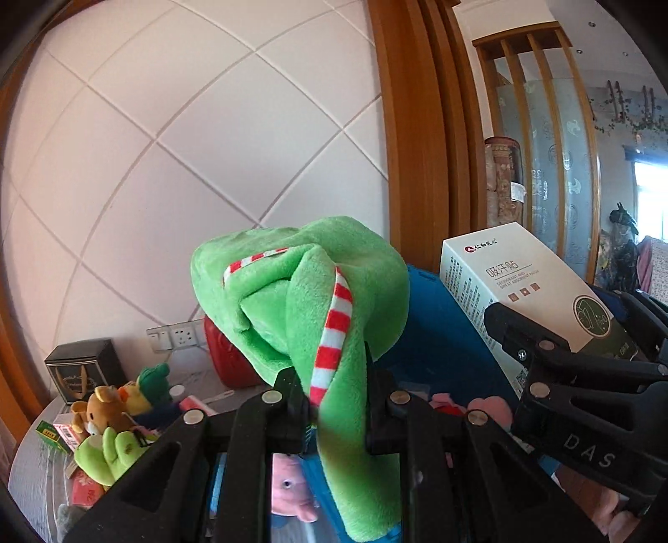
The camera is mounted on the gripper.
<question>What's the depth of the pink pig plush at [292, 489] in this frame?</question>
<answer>The range from the camera to the pink pig plush at [292, 489] is 25.9cm.</answer>
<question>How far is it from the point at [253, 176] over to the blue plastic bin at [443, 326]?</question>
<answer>The estimated distance from the blue plastic bin at [443, 326] to the point at [253, 176] is 61.9cm.</answer>
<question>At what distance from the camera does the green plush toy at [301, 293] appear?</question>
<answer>Relative to the camera, the green plush toy at [301, 293] sits at a depth of 9.1cm.</answer>
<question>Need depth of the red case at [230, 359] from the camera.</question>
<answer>The camera depth at the red case at [230, 359] is 58.2cm.</answer>
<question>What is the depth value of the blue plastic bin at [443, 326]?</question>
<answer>The depth of the blue plastic bin at [443, 326] is 52.8cm.</answer>
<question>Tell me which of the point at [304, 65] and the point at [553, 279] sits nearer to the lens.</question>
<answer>Comparing the point at [304, 65] with the point at [553, 279], the nearer to the camera is the point at [553, 279].</answer>
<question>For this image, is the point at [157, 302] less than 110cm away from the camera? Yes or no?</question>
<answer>Yes</answer>
